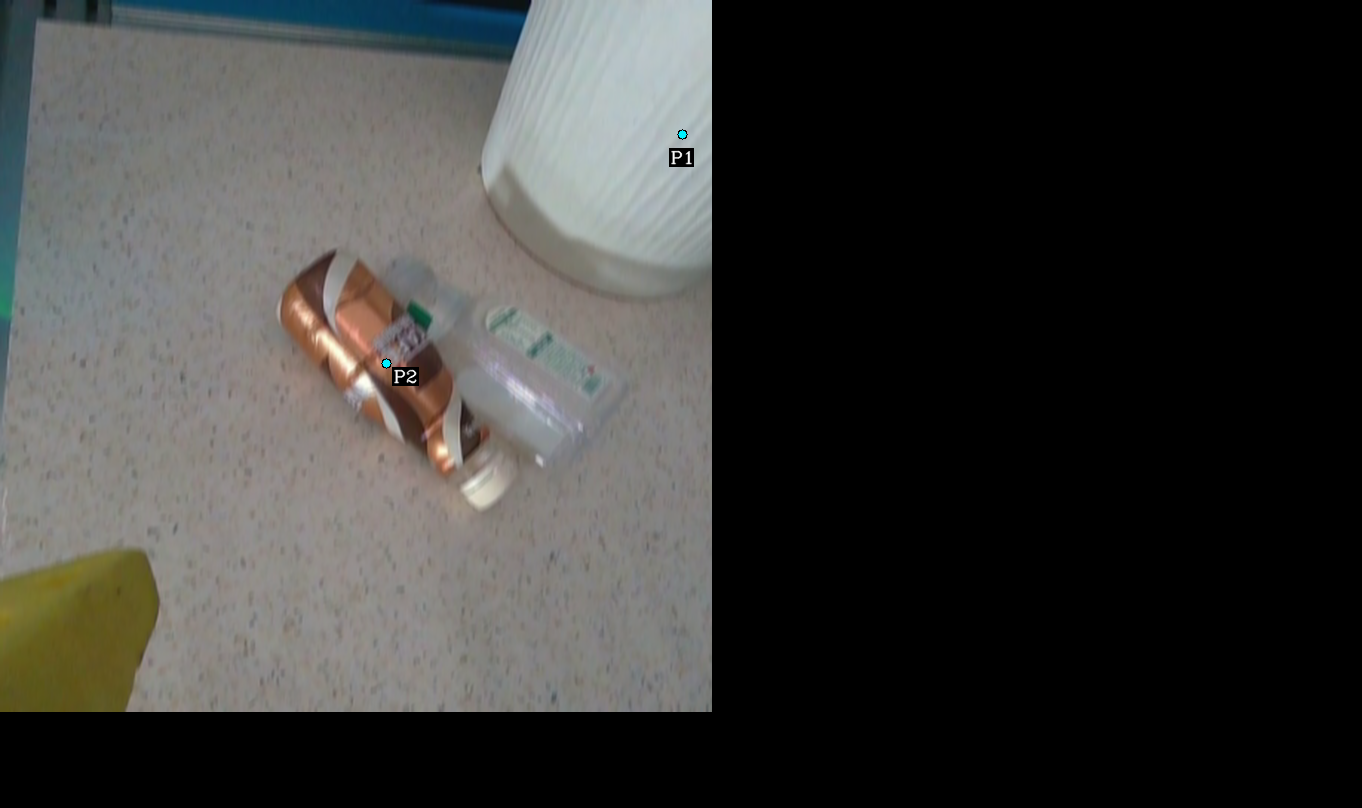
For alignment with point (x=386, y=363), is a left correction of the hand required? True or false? True.
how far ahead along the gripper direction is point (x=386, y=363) 20.8 centimeters.
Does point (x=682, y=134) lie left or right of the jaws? Right.
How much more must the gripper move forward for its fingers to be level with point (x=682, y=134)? 27.2 centimeters.
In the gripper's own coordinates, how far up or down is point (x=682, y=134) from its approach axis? 4.4 centimeters up.
